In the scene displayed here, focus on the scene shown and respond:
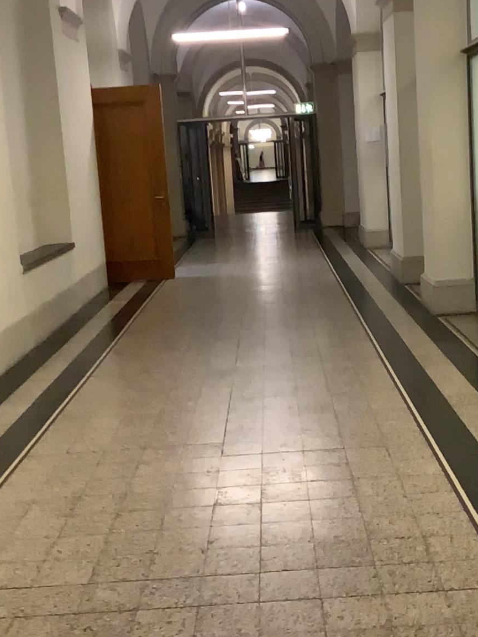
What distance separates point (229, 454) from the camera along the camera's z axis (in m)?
4.32

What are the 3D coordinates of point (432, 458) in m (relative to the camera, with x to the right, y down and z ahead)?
(0.89, 0.64, 4.05)

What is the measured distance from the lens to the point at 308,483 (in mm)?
3889

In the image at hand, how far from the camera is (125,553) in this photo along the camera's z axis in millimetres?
3339

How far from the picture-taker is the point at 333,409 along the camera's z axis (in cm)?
491

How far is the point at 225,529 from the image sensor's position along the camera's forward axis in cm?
348

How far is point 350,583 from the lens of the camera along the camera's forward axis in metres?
3.00

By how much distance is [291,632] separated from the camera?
273 centimetres

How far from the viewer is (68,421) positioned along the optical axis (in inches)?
198

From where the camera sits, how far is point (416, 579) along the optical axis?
118 inches
